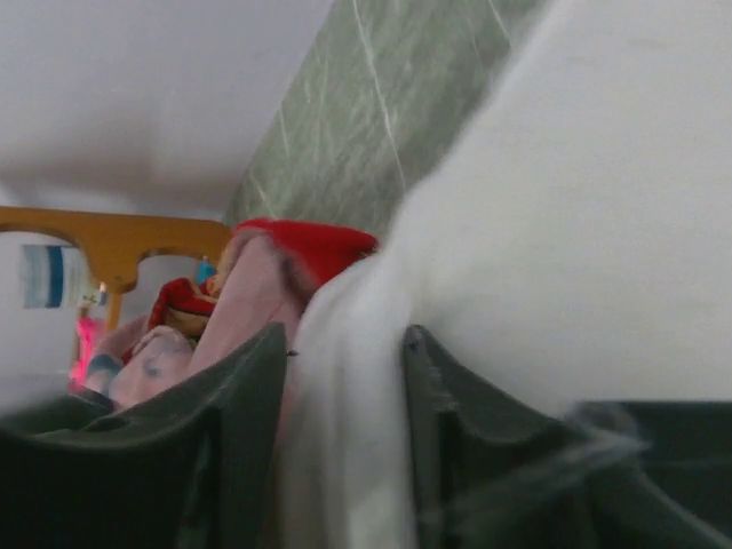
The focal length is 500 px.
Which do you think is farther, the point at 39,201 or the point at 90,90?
the point at 39,201

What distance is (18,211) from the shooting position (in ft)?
1.64

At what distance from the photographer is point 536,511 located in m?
0.04

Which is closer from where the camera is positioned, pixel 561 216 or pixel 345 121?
pixel 561 216

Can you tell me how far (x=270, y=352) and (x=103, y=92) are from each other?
456 millimetres

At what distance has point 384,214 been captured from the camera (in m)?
0.40

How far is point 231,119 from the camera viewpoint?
0.54 metres

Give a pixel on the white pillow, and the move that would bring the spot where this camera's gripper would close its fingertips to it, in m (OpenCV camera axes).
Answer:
(671, 206), offset (0.135, -0.047, 0.058)

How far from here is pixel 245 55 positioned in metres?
0.48

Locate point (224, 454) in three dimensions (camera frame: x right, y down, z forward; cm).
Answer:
(-2.3, 2.9, 8.0)

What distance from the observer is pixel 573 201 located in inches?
8.62

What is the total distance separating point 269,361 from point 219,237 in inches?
20.62

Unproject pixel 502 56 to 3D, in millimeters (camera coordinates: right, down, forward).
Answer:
(88, -140, 316)

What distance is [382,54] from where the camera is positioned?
406 mm

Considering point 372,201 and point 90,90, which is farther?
point 90,90

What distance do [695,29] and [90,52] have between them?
17.83 inches

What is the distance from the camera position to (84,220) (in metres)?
0.53

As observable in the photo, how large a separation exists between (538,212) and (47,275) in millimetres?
463
